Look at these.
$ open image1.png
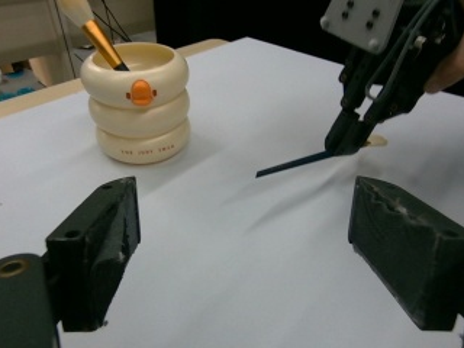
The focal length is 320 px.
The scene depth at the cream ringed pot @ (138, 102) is 27.2cm.
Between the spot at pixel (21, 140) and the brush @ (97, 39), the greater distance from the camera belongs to the spot at pixel (21, 140).
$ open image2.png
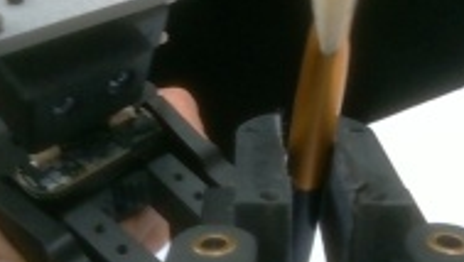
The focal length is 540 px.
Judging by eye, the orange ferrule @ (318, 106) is 8.8cm from the camera.
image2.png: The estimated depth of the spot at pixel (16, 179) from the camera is 16.1cm.
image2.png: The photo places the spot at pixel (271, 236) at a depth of 7.6cm.
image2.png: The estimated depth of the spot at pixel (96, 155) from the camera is 17.1cm.
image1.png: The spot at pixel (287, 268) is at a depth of 24.0cm.
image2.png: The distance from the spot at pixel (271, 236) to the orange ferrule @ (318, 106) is 2.4cm.
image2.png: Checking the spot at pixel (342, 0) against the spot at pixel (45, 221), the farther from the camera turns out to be the spot at pixel (45, 221).
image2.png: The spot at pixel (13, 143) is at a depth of 16.9cm.
